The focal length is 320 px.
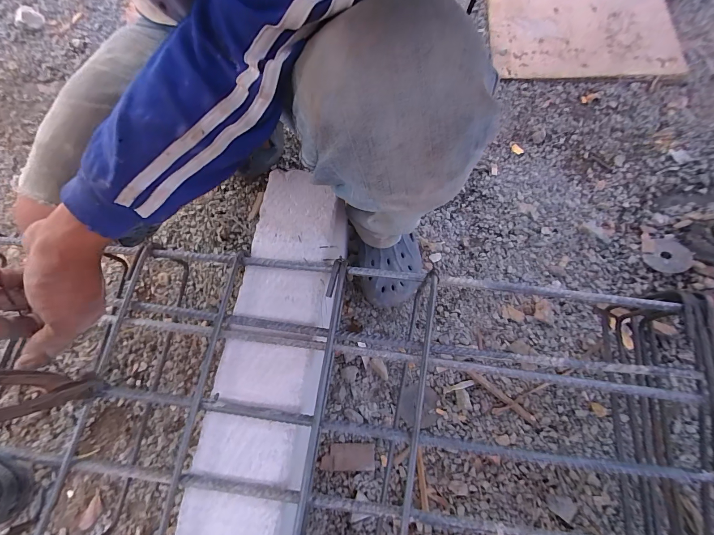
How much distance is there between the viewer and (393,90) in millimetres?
159

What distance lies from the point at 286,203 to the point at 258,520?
0.342 m

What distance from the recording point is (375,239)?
507 mm

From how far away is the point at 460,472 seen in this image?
0.482 meters

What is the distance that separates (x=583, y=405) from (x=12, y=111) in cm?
136.4

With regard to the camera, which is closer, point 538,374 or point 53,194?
point 538,374

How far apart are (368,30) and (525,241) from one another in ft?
1.757

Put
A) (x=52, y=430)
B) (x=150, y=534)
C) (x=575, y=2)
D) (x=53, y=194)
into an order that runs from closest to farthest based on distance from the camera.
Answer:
(x=53, y=194) < (x=150, y=534) < (x=52, y=430) < (x=575, y=2)

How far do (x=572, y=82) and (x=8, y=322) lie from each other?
3.120 feet

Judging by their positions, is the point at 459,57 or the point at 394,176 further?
the point at 394,176

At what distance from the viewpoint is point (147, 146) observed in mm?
256

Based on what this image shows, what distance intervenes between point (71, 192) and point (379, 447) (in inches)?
19.42

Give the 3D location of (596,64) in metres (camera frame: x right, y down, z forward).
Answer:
(0.488, -0.415, 0.651)

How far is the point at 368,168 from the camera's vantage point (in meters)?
0.193

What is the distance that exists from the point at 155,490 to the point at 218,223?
460 mm

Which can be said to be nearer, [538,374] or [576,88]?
[538,374]

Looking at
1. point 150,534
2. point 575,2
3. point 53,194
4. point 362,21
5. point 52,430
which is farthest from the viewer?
point 575,2

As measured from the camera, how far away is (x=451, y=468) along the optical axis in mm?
484

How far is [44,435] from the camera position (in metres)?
0.531

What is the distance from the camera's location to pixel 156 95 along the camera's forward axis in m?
0.246

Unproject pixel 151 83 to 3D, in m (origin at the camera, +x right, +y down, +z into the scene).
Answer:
(-0.158, -0.141, 0.246)

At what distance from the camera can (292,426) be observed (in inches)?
12.94

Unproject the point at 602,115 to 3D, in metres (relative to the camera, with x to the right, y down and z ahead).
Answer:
(0.487, -0.302, 0.634)
